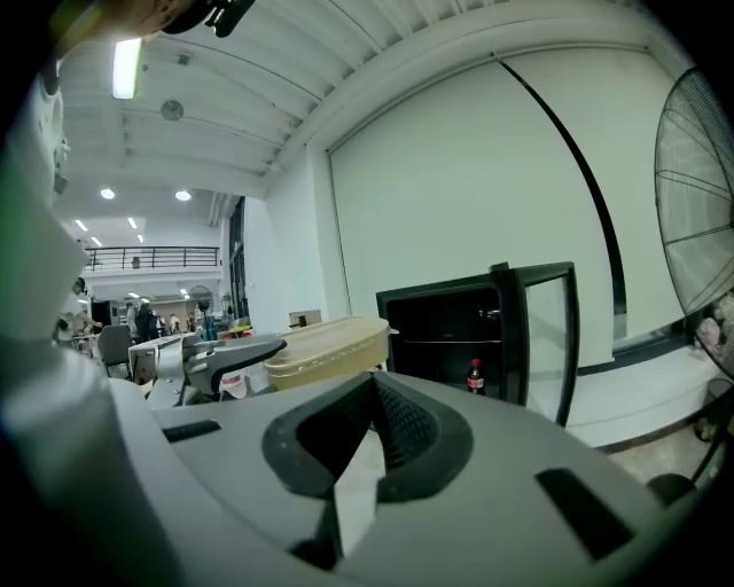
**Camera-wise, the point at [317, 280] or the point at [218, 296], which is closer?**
point at [317, 280]

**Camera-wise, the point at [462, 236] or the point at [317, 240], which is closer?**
point at [462, 236]

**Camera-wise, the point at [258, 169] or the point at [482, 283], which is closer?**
point at [482, 283]

